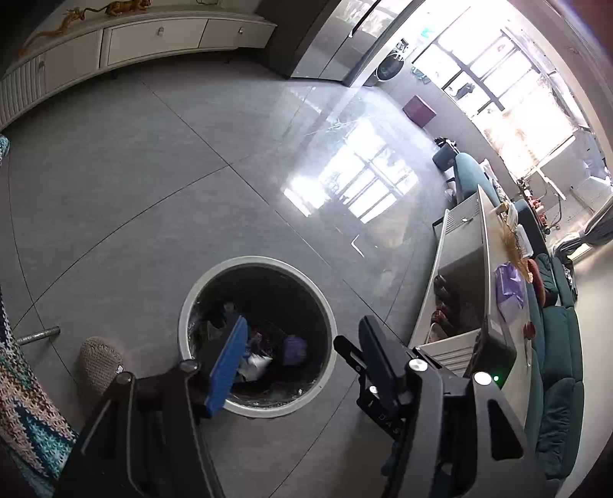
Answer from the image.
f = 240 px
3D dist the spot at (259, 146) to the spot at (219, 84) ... 57.3 centimeters
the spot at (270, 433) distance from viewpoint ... 46.0 centimeters
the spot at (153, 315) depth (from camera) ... 46.0 centimeters
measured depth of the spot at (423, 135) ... 254.6 centimeters
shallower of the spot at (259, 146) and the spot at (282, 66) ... the spot at (259, 146)
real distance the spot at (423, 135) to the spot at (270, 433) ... 340.2 centimeters
